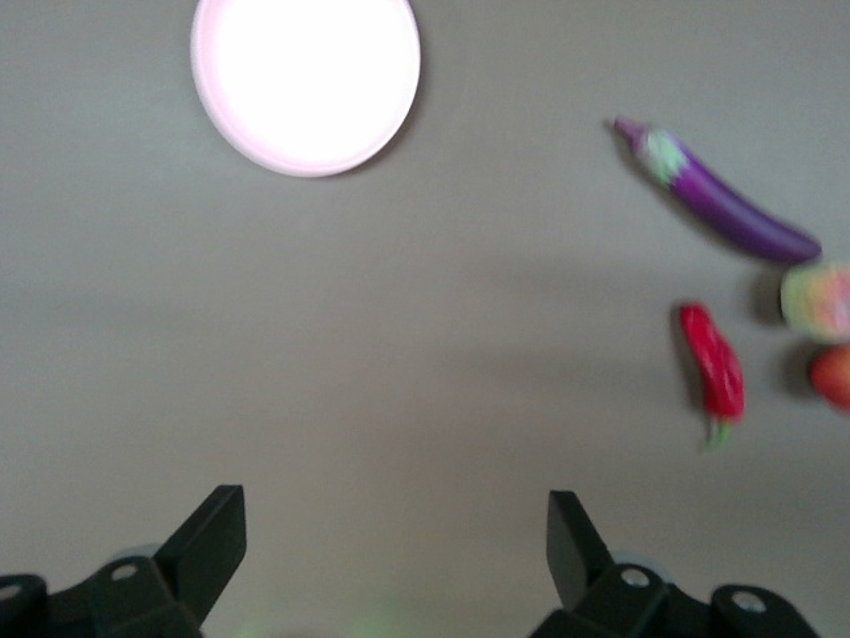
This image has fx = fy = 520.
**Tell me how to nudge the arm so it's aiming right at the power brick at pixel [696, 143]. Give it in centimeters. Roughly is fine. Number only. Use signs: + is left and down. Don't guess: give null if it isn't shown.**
null

**What's the along-axis gap between the gripper tips and the pale pink plate (centimeters)? Roughly is fine. Number only. Don't guess: give null if it isn't shown.**
33

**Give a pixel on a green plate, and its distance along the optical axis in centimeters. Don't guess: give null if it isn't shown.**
null

